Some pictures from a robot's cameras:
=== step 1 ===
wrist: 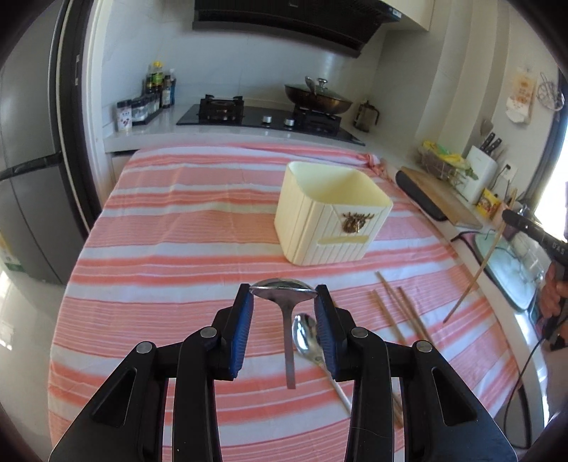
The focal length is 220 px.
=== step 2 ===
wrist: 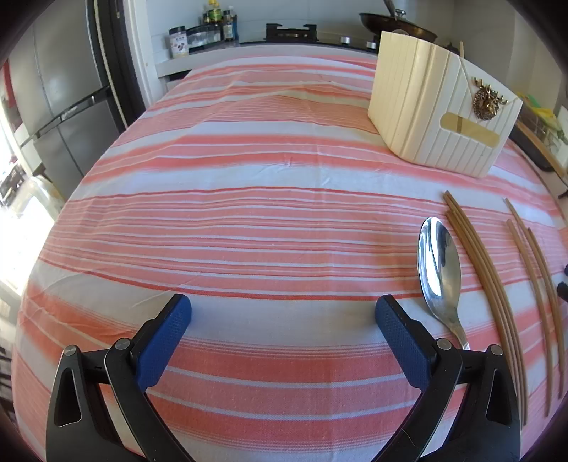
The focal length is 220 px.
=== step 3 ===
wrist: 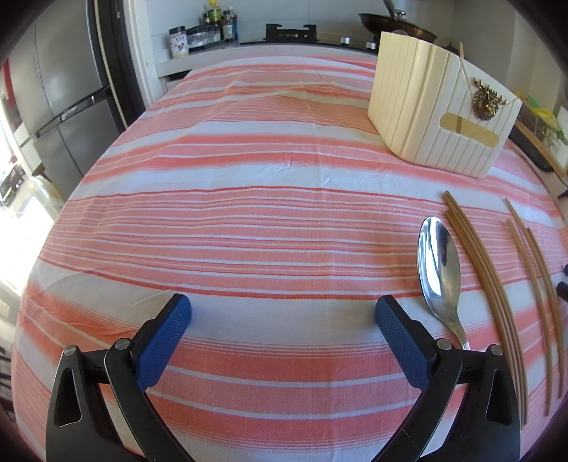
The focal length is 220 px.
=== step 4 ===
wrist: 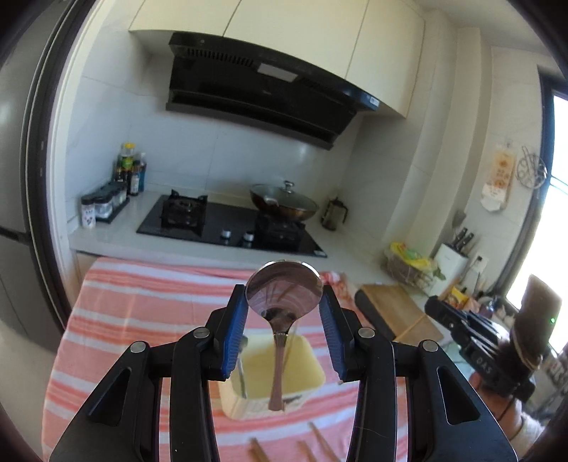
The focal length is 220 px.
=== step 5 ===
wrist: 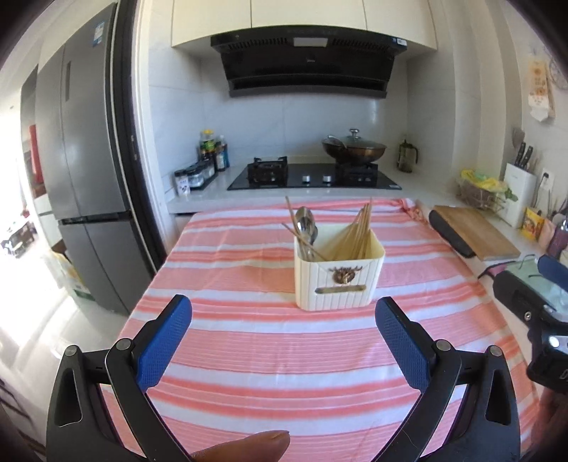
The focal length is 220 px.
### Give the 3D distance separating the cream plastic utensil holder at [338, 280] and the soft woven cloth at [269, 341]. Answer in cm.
16 cm

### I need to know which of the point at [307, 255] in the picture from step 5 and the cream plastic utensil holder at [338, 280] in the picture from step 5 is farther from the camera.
the point at [307, 255] in the picture from step 5

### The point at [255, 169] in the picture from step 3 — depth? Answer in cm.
17 cm

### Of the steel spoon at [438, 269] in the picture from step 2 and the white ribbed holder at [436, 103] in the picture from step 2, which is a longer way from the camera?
the white ribbed holder

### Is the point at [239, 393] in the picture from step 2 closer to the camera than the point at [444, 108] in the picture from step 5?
yep

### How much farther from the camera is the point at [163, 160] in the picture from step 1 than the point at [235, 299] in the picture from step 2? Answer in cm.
42 cm

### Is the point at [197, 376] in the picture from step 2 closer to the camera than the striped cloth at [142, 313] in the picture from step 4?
yep

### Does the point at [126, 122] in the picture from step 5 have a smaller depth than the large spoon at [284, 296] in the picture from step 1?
nope

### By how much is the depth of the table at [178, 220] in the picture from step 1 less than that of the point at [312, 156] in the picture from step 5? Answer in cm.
89 cm

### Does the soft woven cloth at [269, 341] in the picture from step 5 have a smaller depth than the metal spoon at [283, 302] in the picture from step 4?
nope

